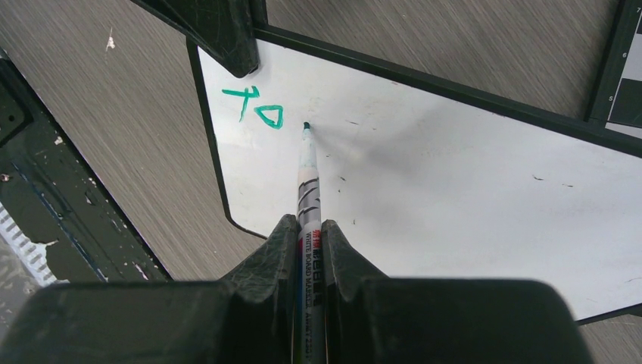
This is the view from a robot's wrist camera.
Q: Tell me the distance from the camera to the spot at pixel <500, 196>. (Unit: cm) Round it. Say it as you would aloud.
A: seventeen centimetres
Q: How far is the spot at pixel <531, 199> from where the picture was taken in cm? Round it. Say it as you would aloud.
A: seventeen centimetres
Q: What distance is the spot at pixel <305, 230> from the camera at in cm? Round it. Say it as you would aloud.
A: thirteen centimetres
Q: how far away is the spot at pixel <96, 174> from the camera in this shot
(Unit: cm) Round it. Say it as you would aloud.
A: thirty-five centimetres
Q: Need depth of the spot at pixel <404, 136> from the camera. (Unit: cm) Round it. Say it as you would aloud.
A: sixteen centimetres
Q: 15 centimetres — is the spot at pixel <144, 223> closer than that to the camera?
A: no
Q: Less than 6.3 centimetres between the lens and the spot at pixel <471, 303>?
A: yes
